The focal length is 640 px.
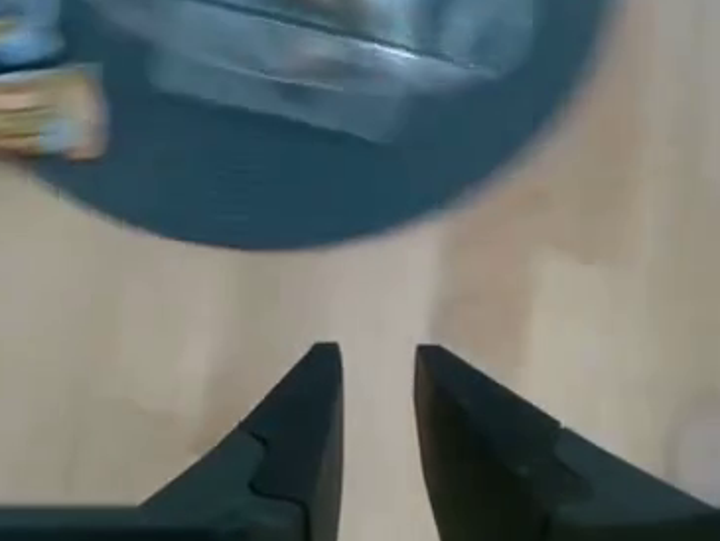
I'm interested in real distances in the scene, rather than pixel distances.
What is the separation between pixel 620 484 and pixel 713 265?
30.8 cm

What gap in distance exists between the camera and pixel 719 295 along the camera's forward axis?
329 mm

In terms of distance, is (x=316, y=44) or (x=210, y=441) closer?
(x=210, y=441)

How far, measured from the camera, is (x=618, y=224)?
1.075ft

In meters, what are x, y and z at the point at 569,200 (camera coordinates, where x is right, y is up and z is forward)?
(0.103, 0.035, 0.326)

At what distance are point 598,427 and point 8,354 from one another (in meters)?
0.27

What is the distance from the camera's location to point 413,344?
29.7 cm

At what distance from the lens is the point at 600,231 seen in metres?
0.33

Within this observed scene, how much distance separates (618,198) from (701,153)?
5.5cm

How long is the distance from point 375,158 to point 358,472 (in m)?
0.15

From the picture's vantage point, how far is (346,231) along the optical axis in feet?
0.98

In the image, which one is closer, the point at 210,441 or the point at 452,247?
the point at 210,441

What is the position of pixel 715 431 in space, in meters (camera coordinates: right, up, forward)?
(0.166, -0.076, 0.310)

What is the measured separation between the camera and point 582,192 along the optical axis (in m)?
0.33

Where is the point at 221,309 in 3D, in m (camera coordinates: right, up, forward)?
(-0.063, -0.017, 0.284)

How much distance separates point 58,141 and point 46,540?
277 millimetres

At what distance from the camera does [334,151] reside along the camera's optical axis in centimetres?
30.7

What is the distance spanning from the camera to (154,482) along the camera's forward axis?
0.26 m

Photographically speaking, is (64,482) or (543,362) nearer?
(64,482)

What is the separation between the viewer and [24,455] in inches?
10.10

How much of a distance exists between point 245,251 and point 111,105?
0.09 metres
